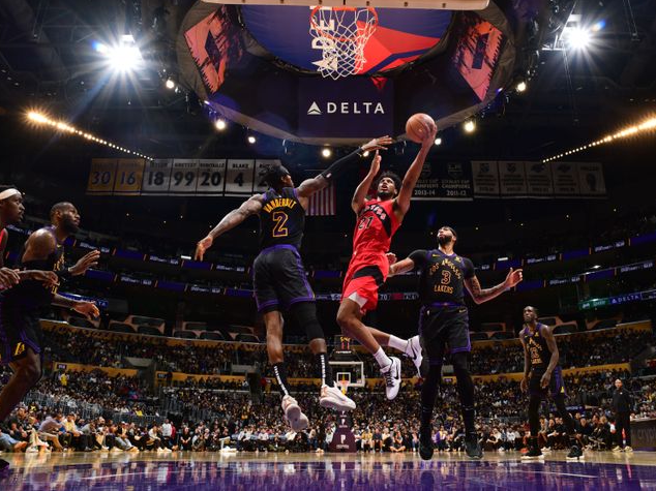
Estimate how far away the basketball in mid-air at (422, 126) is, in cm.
502.3
